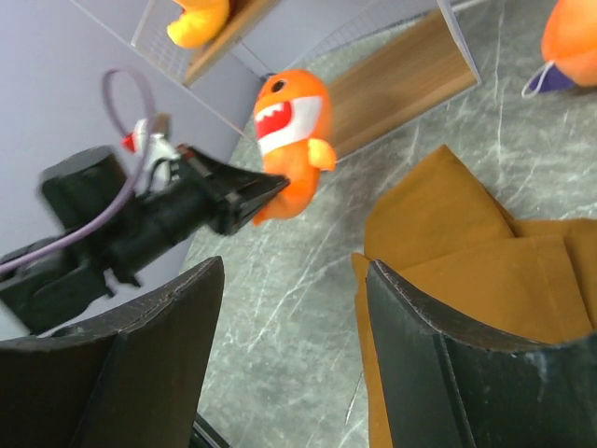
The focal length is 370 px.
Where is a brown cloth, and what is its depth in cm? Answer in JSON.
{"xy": [519, 275], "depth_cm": 28.8}
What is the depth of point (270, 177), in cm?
43.4
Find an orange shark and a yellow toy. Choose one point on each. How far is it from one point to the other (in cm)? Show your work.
Orange shark: at (293, 106), depth ≈ 43.4 cm
Yellow toy: at (203, 18), depth ≈ 41.9 cm
Gap in the image plane ≈ 14.2 cm
Depth gap = 43.4 - 41.9 = 1.5 cm
Total distance = √(gap in the image plane² + depth gap²) = √(14.2² + 1.5²) = 14.3 cm
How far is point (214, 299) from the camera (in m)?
0.135
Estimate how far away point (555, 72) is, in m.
0.350
